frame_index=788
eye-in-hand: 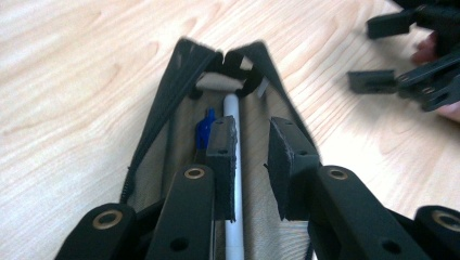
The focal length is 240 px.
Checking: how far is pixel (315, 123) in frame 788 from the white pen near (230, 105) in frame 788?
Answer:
Straight line: 3.2 in.
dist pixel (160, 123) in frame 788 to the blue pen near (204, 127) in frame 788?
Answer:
Approximately 3.1 in.
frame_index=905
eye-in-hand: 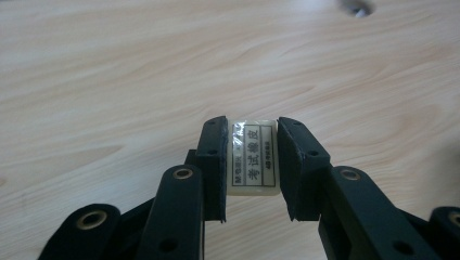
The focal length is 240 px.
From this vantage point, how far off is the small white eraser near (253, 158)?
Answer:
I'd estimate 4.1 in.
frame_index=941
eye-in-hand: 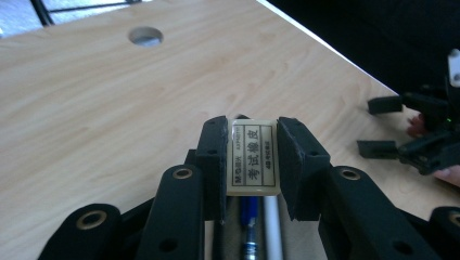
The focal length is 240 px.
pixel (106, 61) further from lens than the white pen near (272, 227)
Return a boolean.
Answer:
true
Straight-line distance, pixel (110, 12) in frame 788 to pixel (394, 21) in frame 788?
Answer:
~11.5 in
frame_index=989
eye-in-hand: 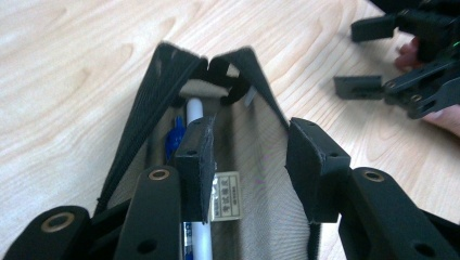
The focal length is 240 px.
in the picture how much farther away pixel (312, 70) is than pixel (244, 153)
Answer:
by 1.9 in
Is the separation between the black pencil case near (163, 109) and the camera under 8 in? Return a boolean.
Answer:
true
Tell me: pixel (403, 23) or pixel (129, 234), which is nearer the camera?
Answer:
It looks like pixel (129, 234) is nearer.
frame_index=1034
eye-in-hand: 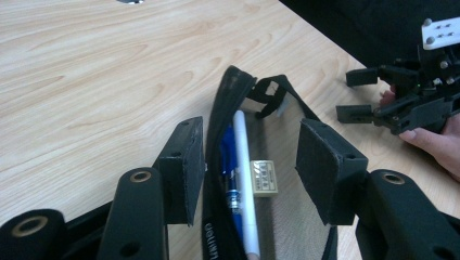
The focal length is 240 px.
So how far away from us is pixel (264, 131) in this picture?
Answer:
10.3 in or so.
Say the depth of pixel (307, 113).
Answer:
The depth is 7.7 in.
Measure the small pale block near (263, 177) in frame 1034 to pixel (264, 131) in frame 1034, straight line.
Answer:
Looks like 2.5 in.
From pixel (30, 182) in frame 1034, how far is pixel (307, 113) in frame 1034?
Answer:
approx 8.7 in
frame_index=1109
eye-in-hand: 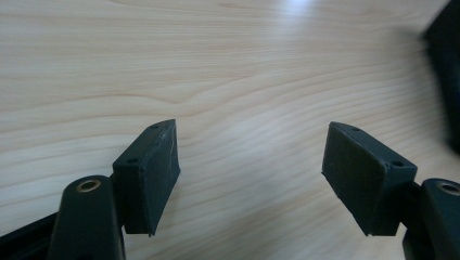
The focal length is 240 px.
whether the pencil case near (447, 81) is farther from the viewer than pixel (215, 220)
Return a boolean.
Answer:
true
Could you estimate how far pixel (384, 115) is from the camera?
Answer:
7.0 in or so.
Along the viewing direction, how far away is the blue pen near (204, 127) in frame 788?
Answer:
About 7.7 in.
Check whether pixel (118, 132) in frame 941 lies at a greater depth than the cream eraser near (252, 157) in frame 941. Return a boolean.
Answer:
true
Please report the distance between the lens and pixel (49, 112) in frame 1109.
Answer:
The camera is 4.5 in from pixel (49, 112) in frame 1109.
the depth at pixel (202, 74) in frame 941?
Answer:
Estimated at 12.8 in.
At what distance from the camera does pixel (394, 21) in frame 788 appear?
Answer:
Close to 9.7 in.
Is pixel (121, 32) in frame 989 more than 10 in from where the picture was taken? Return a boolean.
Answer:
false
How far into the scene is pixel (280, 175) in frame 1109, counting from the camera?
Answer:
Estimated at 4.9 in.
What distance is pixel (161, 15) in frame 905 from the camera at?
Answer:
Depth: 9.9 in.
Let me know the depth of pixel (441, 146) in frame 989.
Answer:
About 9.3 in.
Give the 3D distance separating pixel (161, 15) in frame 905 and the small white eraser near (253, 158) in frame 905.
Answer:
It comes to 8.5 in.
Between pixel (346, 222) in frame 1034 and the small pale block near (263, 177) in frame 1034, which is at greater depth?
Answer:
The small pale block near (263, 177) in frame 1034 is further.
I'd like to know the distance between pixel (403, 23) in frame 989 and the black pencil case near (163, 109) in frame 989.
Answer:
That's roughly 10.1 in.
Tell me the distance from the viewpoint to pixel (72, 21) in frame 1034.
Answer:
It's roughly 10.8 in from the lens.
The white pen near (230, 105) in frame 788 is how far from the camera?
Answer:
Approximately 7.8 in.
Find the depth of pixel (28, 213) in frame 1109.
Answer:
Estimated at 3.5 in.
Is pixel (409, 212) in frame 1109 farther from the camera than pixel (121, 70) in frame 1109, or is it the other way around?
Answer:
Pixel (121, 70) in frame 1109 is farther.
